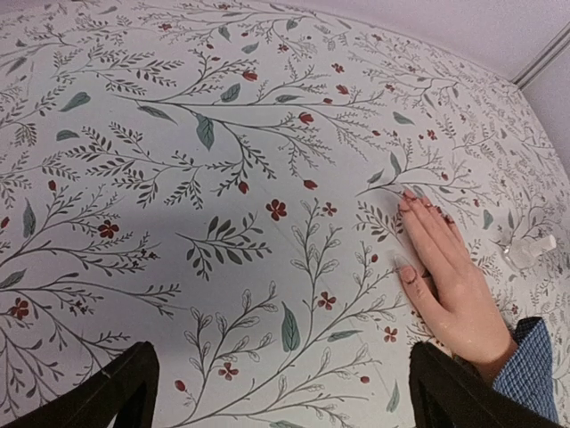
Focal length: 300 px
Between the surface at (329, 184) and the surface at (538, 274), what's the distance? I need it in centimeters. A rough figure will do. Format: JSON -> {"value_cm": 33}
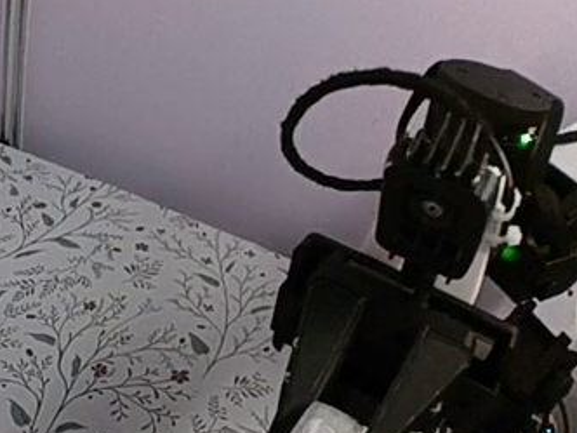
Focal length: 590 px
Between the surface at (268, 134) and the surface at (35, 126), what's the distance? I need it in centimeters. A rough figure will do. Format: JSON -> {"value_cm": 39}
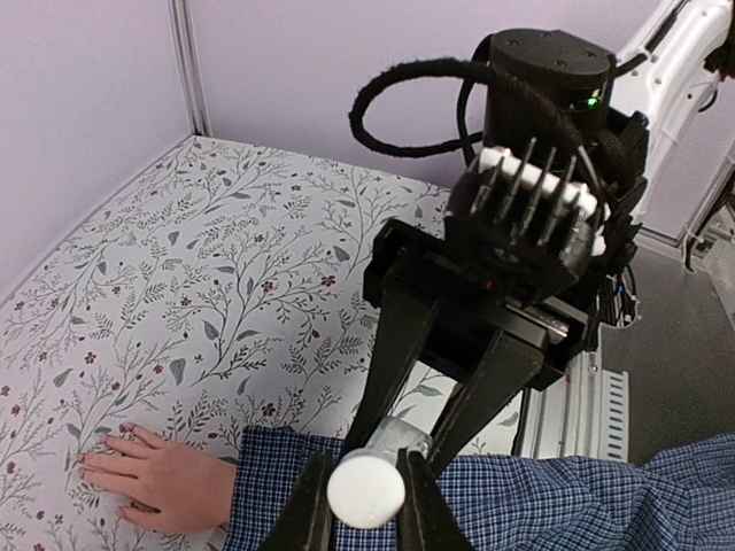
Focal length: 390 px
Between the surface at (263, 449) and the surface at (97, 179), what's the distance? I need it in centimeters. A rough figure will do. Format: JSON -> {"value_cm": 59}
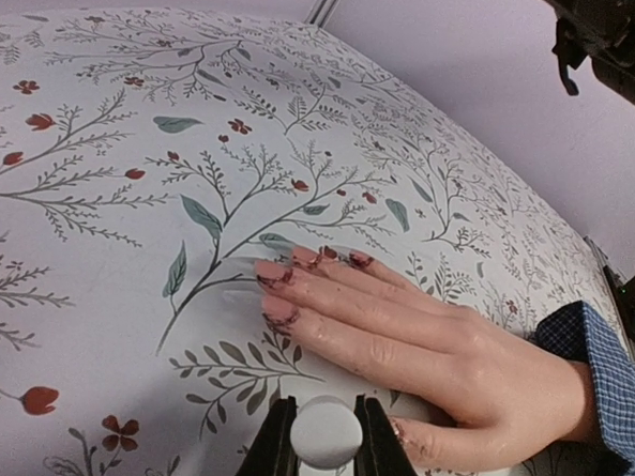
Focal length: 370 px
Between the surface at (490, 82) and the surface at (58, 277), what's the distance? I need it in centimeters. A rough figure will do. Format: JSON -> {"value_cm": 72}
